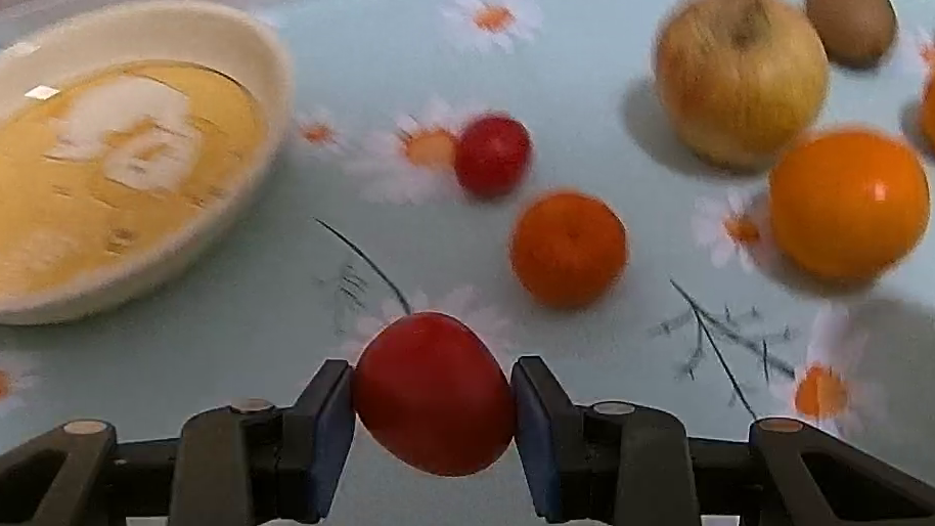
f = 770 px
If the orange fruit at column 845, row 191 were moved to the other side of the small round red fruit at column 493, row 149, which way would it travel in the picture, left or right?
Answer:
left
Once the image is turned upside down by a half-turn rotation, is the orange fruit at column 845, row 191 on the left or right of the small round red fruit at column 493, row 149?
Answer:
left
